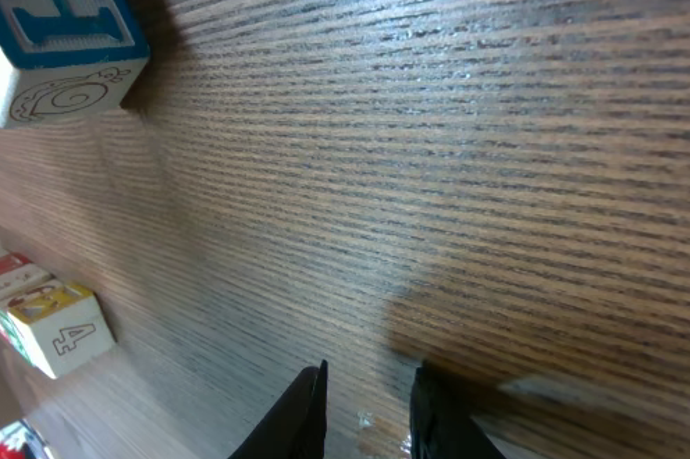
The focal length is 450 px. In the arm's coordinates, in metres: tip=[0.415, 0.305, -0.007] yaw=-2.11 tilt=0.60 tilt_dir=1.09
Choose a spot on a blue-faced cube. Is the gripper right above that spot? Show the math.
Blue-faced cube: at (39, 29)
Spot straight below the gripper: (390, 365)
Error right in the picture: about -0.073 m
Error up in the picture: about 0.068 m
Picture right, in the arm's axes = (cos(yaw), sin(yaw)) = (cos(-2.11), sin(-2.11)) = (-0.513, -0.858)
Picture up, in the arm's axes = (-sin(yaw), cos(yaw)) = (0.858, -0.513)
Move = error right * picture right + error up * picture up = -0.073 * (-0.513, -0.858) + 0.068 * (0.858, -0.513) = (0.096, 0.028) m
New position = tip + move = (0.415, 0.305) + (0.096, 0.028) = (0.511, 0.333) m
Length of the move = sqrt(0.096^2 + 0.028^2) = 0.100 m
Lined up (within 0.02 m)? 0.100 >= 0.02, so no
